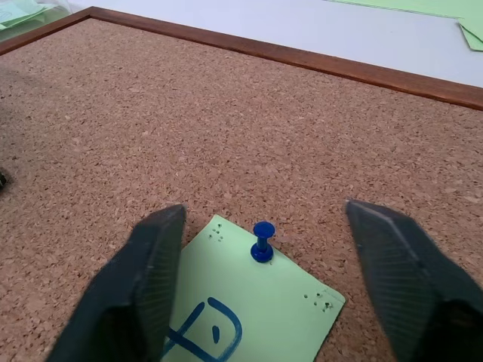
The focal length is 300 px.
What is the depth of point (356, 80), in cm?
17.1
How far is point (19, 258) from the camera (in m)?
0.107
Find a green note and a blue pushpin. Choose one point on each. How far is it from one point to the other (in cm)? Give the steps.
Green note: pixel (244, 309), depth ≈ 9.0 cm
Blue pushpin: pixel (264, 230), depth ≈ 9.4 cm
Offset across the image ≈ 2.4 cm
Depth offset = 9.4 - 9.0 = 0.4 cm
Distance = sqrt(offset across the image^2 + depth offset^2) = sqrt(2.4^2 + 0.4^2) = 2.4 cm
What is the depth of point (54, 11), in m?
0.308
